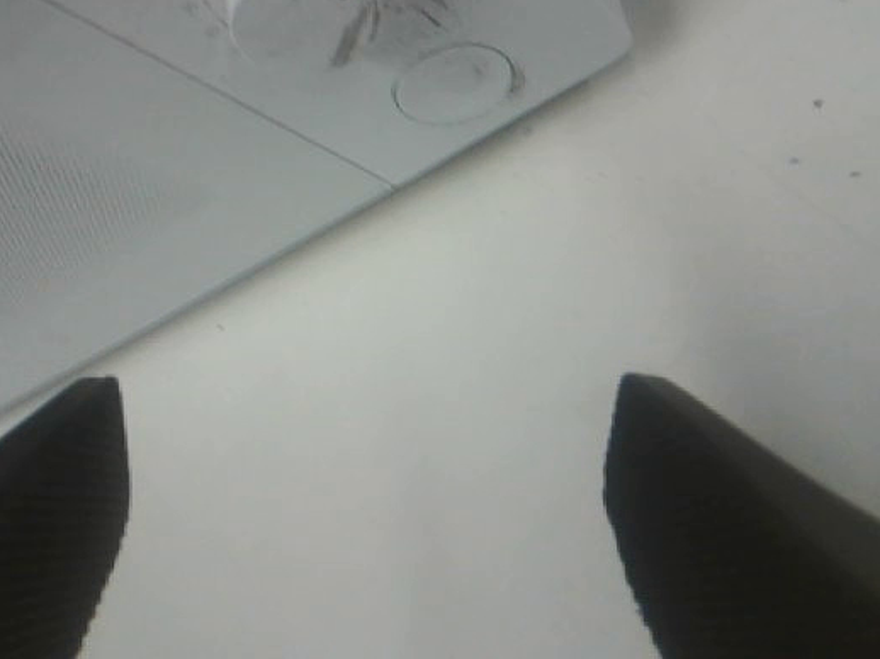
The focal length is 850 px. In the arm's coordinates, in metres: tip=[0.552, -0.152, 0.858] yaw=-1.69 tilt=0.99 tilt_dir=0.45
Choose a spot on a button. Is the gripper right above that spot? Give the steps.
Button: pixel (457, 82)
Where the gripper would land: (677, 505)
Error right in the image ≈ -0.032 m
Error up in the image ≈ 0.118 m
Image right, in the arm's axes = (cos(yaw), sin(yaw)) = (cos(-1.69), sin(-1.69)) = (-0.119, -0.993)
Image up, in the arm's axes = (-sin(yaw), cos(yaw)) = (0.993, -0.119)
Move = error right · image right + error up · image up = -0.032 · (-0.119, -0.993) + 0.118 · (0.993, -0.119) = (0.121, 0.018) m
Goal = tip + move = (0.552, -0.152) + (0.121, 0.018) = (0.673, -0.134) m
Length of the move = √(0.121² + 0.018²) = 0.122 m
Lined up (within 0.02 m)? 0.122 ≥ 0.02, so no
